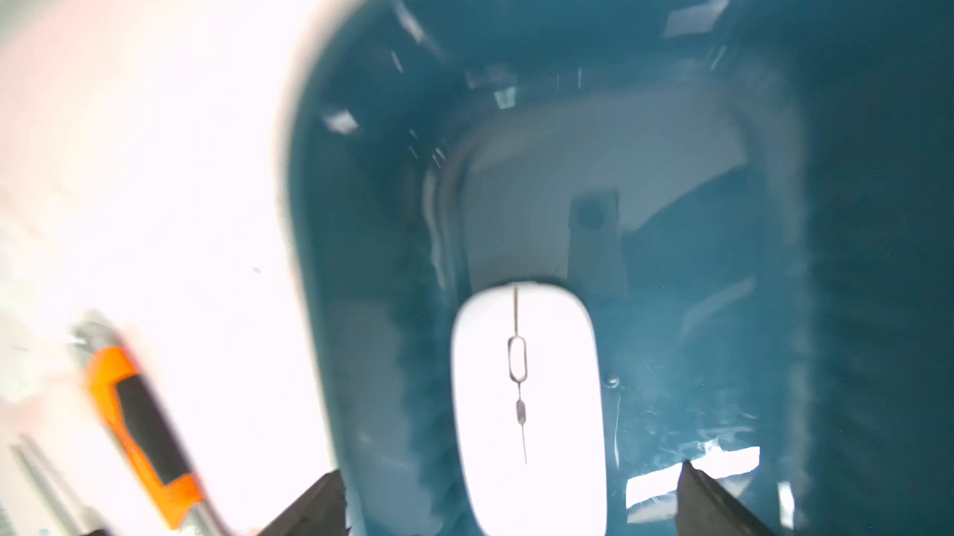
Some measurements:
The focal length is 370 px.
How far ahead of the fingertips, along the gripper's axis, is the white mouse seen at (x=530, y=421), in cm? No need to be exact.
4 cm
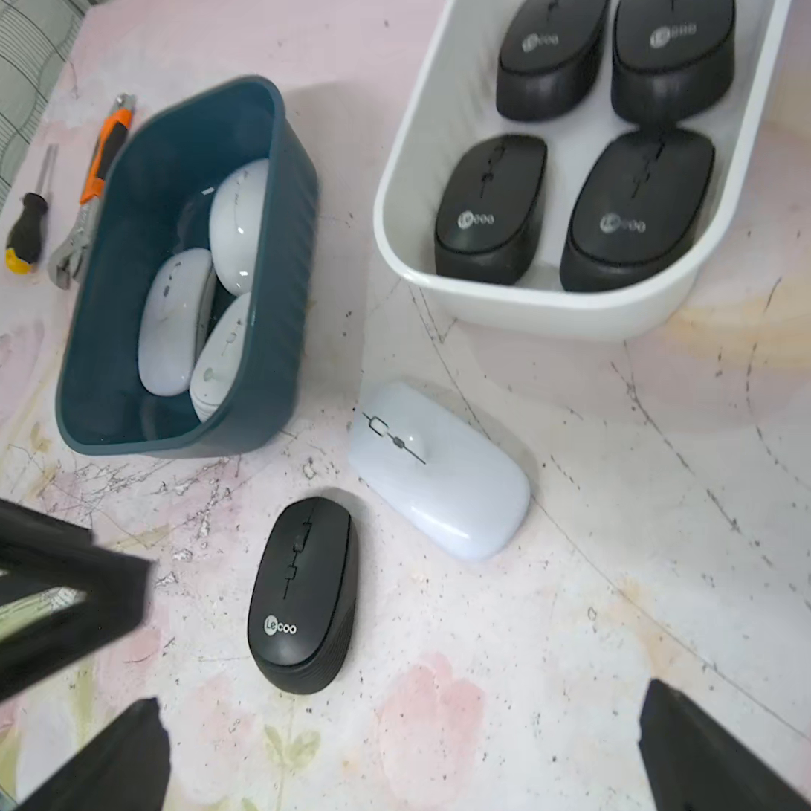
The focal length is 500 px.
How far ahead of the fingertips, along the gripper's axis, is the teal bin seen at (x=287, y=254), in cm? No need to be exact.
27 cm
